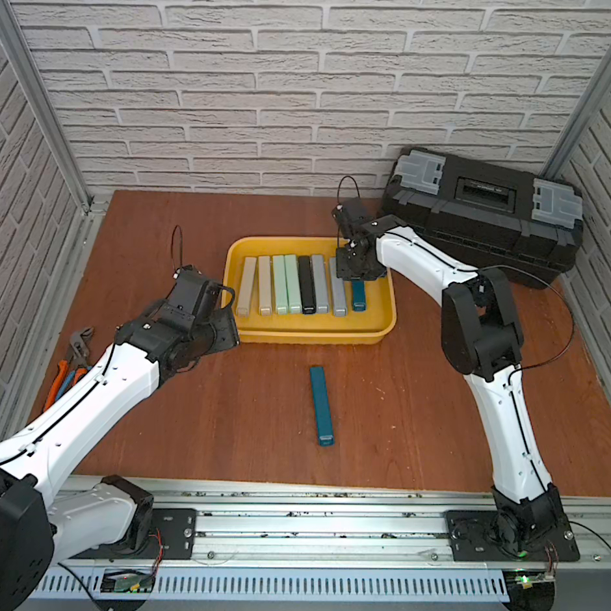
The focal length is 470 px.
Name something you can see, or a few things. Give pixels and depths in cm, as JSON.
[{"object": "black folding pruner", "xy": [304, 266], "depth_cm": 106.2}, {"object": "beige folding pruner outer", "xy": [248, 268], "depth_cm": 105.7}]
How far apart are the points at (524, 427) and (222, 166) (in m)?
0.860
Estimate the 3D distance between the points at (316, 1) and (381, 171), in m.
0.455
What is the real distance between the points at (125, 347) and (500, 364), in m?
0.493
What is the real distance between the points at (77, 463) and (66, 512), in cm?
10.6
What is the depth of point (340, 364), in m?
0.946
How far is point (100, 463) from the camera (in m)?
0.836
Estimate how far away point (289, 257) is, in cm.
107.3
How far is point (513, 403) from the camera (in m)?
0.641
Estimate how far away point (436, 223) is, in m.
1.000
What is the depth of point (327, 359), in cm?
95.6
